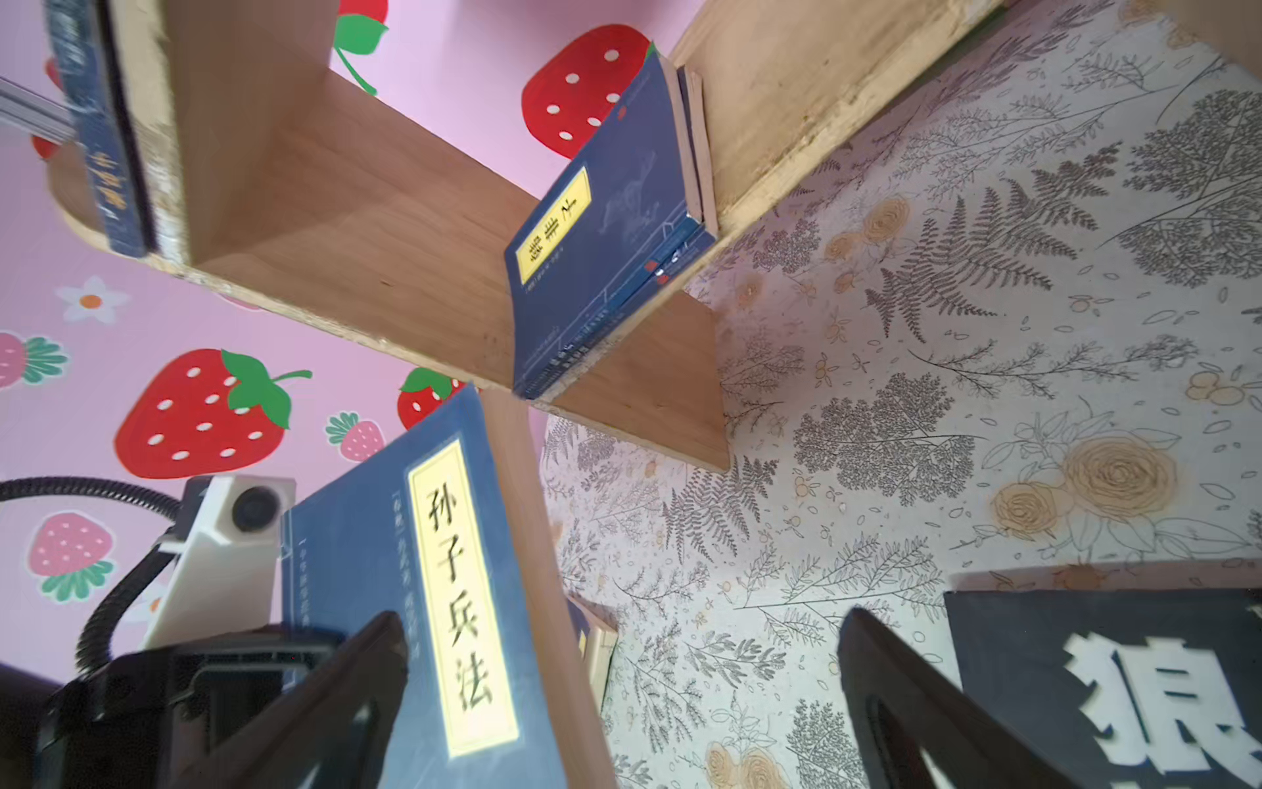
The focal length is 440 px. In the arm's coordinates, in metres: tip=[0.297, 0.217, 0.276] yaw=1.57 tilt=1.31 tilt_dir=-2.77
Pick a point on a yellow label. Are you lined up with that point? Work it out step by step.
Yellow label: pixel (480, 718)
Where the gripper would land if it went straight down: (1047, 707)
Gap right in the picture: about -0.071 m
Gap up in the picture: about -0.011 m
Picture right, in the arm's axes = (cos(yaw), sin(yaw)) = (cos(1.57), sin(1.57)) = (0.001, 1.000)
Picture up, in the arm's axes = (-sin(yaw), cos(yaw)) = (-1.000, 0.001)
Move = gap right * picture right + gap up * picture up = -0.071 * (0.001, 1.000) + (-0.011) * (-1.000, 0.001) = (0.011, -0.071) m
Target = tip + move = (0.297, 0.217) + (0.011, -0.071) = (0.308, 0.146) m
Length of the move = sqrt(0.011^2 + (-0.071)^2) = 0.072 m
Lined up (within 0.02 m)? 0.072 >= 0.02, so no
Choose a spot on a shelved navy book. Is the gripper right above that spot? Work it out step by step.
Shelved navy book: pixel (620, 225)
Where the gripper would land if it went straight down: (1047, 707)
Gap right in the picture: about -0.035 m
Gap up in the picture: about 0.202 m
Picture right, in the arm's axes = (cos(yaw), sin(yaw)) = (cos(1.57), sin(1.57)) = (0.001, 1.000)
Picture up, in the arm's axes = (-sin(yaw), cos(yaw)) = (-1.000, 0.001)
Move = gap right * picture right + gap up * picture up = -0.035 * (0.001, 1.000) + 0.202 * (-1.000, 0.001) = (-0.202, -0.035) m
Target = tip + move = (0.297, 0.217) + (-0.202, -0.035) = (0.095, 0.182) m
Length of the move = sqrt((-0.202)^2 + (-0.035)^2) = 0.205 m
Lined up (within 0.02 m)? 0.205 >= 0.02, so no
